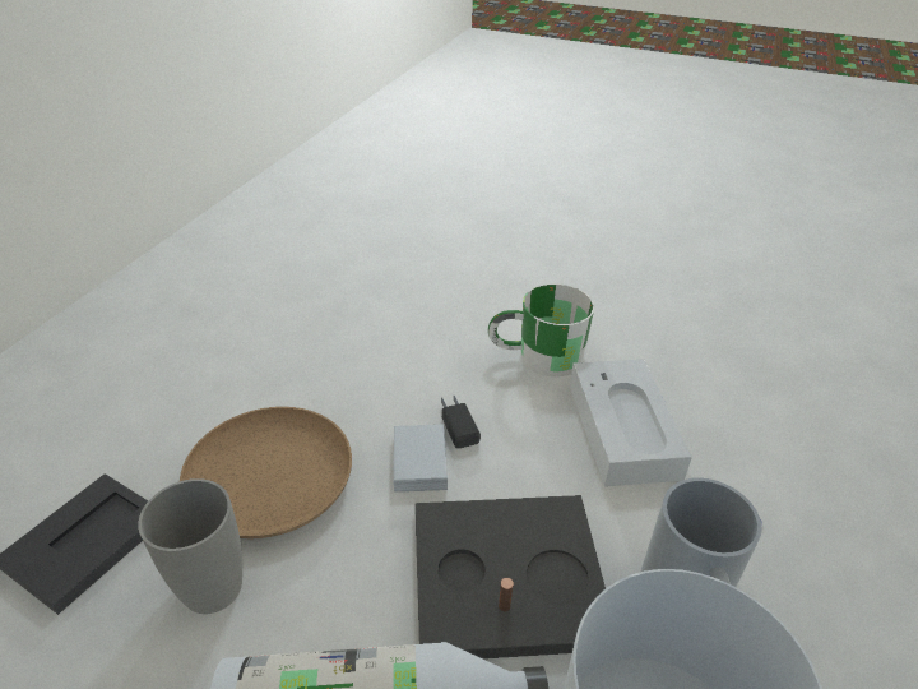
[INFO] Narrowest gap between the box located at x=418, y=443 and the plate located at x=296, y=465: 3.7 centimetres
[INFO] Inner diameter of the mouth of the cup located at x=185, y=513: 5.7 centimetres
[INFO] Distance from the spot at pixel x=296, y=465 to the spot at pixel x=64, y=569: 19.5 centimetres
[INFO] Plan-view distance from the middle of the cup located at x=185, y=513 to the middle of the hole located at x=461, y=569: 19.4 centimetres
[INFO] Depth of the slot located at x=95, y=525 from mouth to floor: 0.4 centimetres
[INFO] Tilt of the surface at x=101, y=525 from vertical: 90°
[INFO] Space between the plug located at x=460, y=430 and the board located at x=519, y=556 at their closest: 7.0 centimetres
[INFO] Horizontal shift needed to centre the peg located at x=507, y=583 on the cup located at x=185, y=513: 22.7 centimetres
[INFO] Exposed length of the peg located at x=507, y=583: 3.1 centimetres
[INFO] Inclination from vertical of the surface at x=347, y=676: 85°
